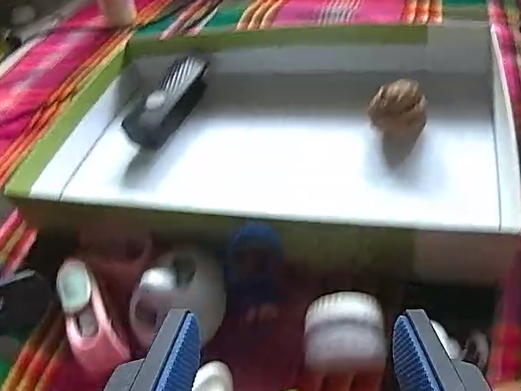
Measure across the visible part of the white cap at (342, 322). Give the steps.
True size ≈ 2.7 cm
Edge pixels: (341, 291), (346, 373)
Size in pixels = √((346 - 341)² + (373 - 291)²) = 82 px
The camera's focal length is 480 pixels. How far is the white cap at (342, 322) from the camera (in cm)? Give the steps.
Depth = focal length · true size / size in pixels = 480 · 2.7 / 82 = 15.8 cm
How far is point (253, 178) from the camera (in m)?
0.238
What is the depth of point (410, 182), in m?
0.217
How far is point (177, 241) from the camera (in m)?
0.199
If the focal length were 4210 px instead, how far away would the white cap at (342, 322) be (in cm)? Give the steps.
Depth = focal length · true size / size in pixels = 4210 · 2.7 / 82 = 138.6 cm
